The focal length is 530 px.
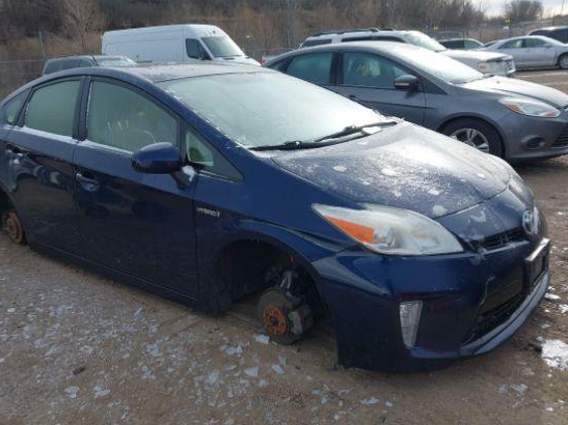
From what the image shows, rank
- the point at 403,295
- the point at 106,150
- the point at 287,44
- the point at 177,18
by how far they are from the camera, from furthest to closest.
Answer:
the point at 177,18
the point at 287,44
the point at 106,150
the point at 403,295

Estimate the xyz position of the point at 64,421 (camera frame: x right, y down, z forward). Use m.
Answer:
(-1.04, 0.99, 2.51)

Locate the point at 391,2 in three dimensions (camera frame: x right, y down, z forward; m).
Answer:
(11.82, -23.04, 58.14)

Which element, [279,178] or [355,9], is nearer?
[279,178]

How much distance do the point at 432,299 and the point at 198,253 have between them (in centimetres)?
130

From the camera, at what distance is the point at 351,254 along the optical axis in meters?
2.48

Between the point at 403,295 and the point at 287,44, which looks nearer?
the point at 403,295

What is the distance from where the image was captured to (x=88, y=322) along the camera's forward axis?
11.1 ft

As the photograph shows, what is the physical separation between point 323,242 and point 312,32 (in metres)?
42.1

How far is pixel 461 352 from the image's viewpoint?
250 cm

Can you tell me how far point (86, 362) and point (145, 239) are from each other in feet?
2.53

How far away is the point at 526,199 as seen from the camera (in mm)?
3053

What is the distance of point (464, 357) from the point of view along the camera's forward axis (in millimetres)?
2505

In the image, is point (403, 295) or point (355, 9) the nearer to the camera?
point (403, 295)

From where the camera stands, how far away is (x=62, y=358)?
3.02 metres

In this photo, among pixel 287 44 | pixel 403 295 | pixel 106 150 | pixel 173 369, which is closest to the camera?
pixel 403 295

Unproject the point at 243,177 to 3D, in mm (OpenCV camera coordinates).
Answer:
(-216, -185, 2820)

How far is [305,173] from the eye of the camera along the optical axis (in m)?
2.75

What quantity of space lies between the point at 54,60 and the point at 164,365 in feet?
49.9

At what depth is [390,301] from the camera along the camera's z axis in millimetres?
2393

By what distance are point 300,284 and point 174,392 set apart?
0.85m

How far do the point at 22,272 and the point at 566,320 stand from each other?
3842 millimetres

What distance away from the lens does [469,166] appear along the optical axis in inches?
123
